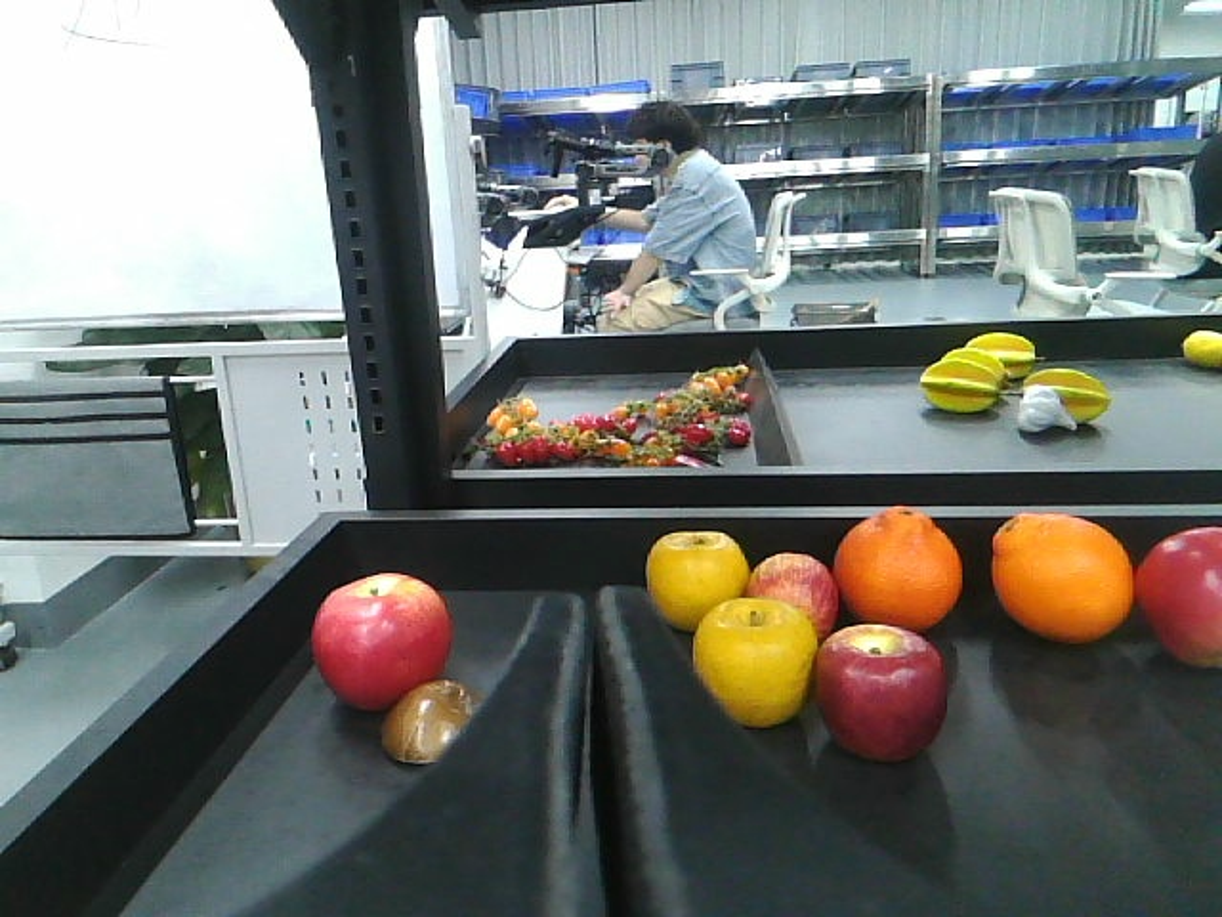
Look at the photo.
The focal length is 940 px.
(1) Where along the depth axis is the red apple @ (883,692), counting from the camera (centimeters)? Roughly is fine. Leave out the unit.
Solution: 56
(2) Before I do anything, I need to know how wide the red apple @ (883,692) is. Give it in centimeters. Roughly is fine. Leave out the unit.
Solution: 8
